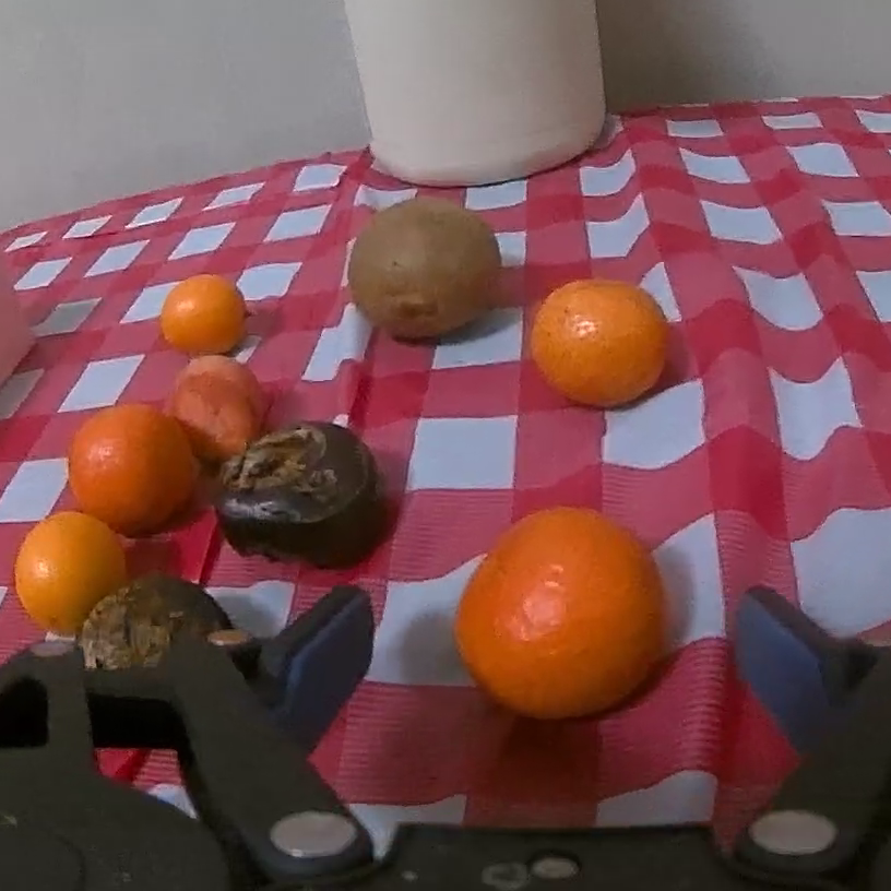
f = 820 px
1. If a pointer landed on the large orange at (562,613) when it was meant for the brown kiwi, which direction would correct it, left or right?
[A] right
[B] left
B
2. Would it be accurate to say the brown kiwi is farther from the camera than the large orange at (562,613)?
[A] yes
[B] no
A
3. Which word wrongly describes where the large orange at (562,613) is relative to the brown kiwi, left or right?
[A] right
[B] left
B
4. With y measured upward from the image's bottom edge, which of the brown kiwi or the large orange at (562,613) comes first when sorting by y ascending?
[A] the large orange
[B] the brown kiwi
A
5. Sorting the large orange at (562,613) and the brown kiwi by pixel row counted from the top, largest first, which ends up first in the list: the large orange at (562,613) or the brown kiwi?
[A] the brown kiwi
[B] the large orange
B
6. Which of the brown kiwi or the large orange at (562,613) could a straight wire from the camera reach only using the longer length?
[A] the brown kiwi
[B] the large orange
A
